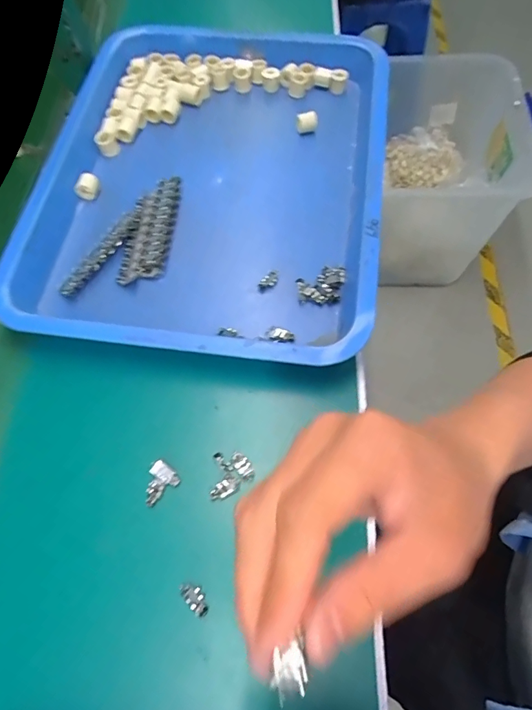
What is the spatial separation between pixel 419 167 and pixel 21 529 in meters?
1.304

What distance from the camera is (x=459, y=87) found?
1.189 meters

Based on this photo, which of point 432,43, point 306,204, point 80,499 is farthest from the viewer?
point 432,43

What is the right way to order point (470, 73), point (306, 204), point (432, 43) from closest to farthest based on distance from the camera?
point (306, 204)
point (470, 73)
point (432, 43)

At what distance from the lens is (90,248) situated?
0.431m

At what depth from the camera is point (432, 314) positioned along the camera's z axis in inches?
53.09

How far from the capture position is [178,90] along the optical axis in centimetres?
52.3

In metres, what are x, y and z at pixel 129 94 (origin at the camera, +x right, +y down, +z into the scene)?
(-0.163, -0.311, 0.528)

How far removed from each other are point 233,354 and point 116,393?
119 millimetres

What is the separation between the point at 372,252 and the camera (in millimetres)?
388

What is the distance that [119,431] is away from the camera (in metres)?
0.377

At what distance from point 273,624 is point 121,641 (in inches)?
9.29

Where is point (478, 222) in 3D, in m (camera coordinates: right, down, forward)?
(0.510, -0.316, 1.030)

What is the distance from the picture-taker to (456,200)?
3.112ft

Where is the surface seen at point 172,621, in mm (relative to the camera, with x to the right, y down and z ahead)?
(-72, 206, 315)

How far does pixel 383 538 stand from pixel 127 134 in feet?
1.695

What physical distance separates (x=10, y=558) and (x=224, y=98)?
54.6cm

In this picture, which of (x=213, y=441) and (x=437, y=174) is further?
(x=437, y=174)

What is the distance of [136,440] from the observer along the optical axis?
380 mm

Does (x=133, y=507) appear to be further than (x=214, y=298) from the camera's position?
No

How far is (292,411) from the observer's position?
399 millimetres

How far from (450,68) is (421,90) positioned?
9.9 cm

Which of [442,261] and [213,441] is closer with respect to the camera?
[213,441]
